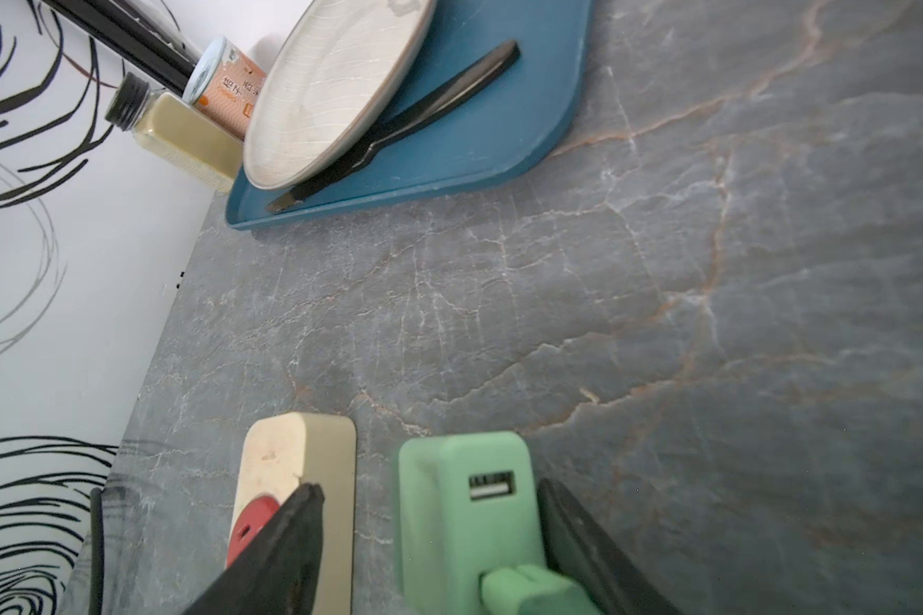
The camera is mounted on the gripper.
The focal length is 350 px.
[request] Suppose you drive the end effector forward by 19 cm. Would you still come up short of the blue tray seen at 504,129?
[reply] no
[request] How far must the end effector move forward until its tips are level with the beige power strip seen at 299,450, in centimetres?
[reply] Looks like 3.6 cm.
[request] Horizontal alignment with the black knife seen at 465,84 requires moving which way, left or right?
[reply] Right.
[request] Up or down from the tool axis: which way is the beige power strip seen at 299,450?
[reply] Move down.
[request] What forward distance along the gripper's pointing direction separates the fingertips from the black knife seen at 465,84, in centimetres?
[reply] 14.5 cm forward.
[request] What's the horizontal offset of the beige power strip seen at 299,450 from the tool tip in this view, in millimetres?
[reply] It comes to 53 mm left.
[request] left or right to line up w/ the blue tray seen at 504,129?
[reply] Right.
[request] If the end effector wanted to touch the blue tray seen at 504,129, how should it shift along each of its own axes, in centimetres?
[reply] You'd move 3.3 cm right, 8.1 cm up and 11.6 cm forward.
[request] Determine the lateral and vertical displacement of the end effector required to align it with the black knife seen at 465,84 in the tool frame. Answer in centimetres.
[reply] You'd move 1.7 cm right and 10.0 cm up.
